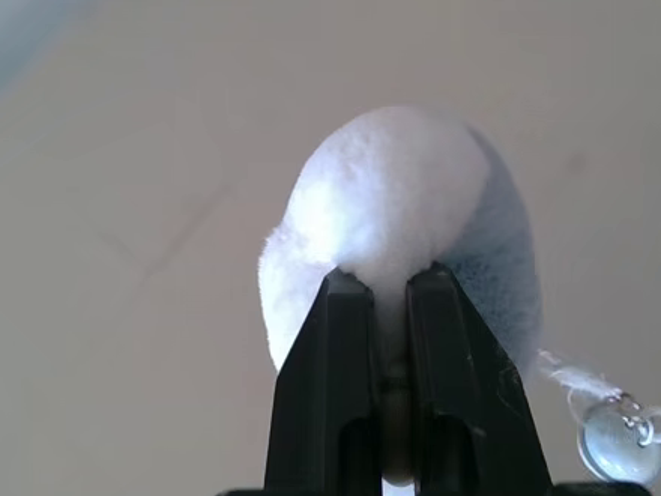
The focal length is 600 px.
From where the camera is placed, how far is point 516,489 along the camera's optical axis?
0.219 ft

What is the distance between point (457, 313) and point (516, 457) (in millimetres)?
31

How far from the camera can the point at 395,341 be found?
111mm

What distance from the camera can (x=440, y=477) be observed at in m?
0.08

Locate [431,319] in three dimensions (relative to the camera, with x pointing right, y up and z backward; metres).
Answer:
(0.017, -0.012, -0.098)

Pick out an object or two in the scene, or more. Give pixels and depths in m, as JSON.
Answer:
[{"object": "white wad", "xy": [388, 199], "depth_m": 0.121}]

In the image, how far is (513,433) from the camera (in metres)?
0.07

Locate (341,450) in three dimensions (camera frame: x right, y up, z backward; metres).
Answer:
(0.001, -0.026, -0.076)

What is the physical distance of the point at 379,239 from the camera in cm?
11.8

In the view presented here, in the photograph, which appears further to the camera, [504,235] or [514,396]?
[504,235]

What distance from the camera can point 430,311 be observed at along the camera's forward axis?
0.10m

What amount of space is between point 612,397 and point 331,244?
14.5cm

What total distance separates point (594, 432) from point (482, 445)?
161 mm

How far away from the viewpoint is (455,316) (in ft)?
0.32

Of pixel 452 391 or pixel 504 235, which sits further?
pixel 504 235

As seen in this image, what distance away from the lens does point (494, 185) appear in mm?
128

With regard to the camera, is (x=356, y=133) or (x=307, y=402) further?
(x=356, y=133)
